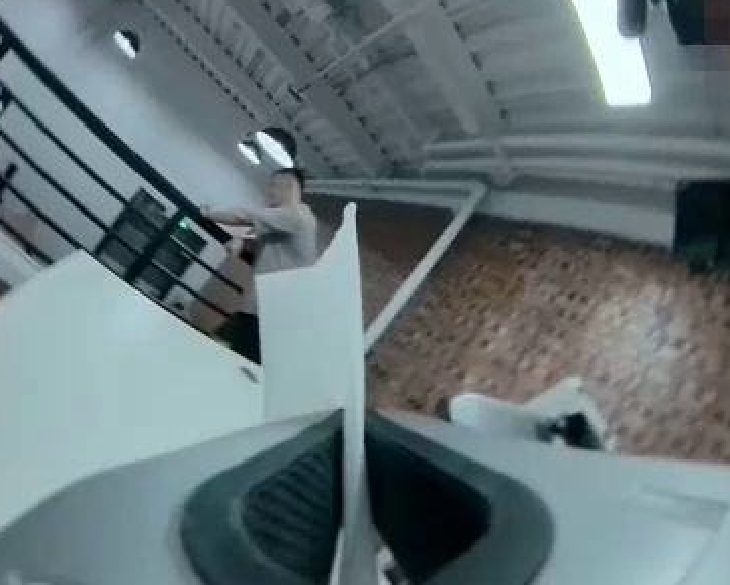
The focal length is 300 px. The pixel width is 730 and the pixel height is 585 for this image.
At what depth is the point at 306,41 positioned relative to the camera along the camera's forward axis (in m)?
2.567

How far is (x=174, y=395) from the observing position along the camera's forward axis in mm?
450

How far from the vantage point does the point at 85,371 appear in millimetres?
319

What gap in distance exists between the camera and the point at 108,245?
4.701 meters

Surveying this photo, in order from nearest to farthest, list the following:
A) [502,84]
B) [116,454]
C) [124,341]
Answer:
[116,454]
[124,341]
[502,84]

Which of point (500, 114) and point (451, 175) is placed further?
point (451, 175)

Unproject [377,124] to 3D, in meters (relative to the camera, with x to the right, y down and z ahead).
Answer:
(0.167, -1.994, 3.285)

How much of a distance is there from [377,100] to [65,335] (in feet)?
10.733

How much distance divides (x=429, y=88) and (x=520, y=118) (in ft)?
2.702

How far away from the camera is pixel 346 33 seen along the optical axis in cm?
189.7

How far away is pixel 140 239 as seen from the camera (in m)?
4.968

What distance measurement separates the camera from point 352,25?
189.8 centimetres

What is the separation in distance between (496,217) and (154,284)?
580.1 cm

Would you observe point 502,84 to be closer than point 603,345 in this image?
No

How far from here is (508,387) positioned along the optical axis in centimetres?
154.5

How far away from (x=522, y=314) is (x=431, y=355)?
0.623 meters

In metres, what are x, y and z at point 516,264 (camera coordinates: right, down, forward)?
(1.003, -0.174, 1.903)
